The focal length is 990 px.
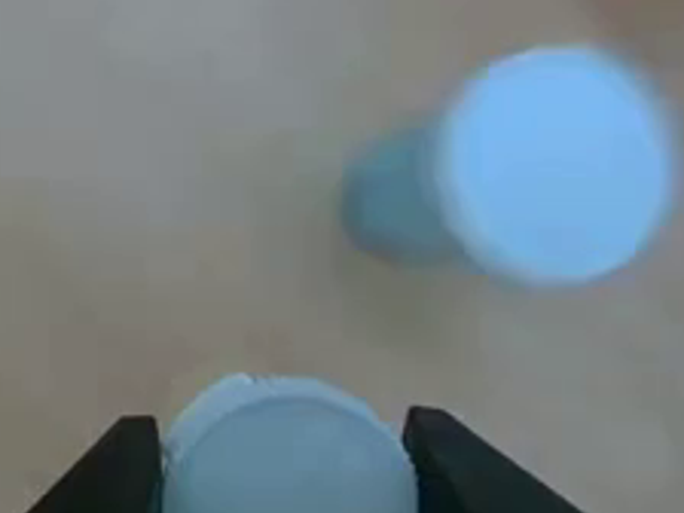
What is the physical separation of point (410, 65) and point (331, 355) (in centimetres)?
5.1

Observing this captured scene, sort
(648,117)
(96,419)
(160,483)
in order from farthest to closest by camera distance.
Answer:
(96,419) > (648,117) > (160,483)

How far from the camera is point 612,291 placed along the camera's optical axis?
0.183 meters

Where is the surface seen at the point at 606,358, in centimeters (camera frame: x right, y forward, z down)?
(4.4, 18.3, 1.8)

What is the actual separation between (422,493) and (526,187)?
0.125ft

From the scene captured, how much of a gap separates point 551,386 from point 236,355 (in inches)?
2.16

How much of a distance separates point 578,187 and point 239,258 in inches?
2.75

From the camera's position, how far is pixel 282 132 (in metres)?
0.170

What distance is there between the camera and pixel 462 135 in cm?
11.3

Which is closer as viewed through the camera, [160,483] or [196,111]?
[160,483]

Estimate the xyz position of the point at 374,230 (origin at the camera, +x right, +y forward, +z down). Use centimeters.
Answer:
(0.4, 16.5, -0.4)

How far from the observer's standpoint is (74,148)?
0.535 ft

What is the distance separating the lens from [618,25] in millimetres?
182

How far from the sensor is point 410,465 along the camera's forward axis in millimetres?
96

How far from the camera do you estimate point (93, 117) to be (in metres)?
0.164

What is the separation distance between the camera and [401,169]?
150mm

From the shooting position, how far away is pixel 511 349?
179mm

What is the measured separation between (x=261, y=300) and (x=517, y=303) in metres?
0.044

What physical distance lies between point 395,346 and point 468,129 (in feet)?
0.226

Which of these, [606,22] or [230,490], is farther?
[606,22]

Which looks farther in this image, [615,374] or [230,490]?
[615,374]

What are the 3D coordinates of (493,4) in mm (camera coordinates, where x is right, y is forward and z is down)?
(25, 178, -42)

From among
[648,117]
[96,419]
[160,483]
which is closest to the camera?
[160,483]
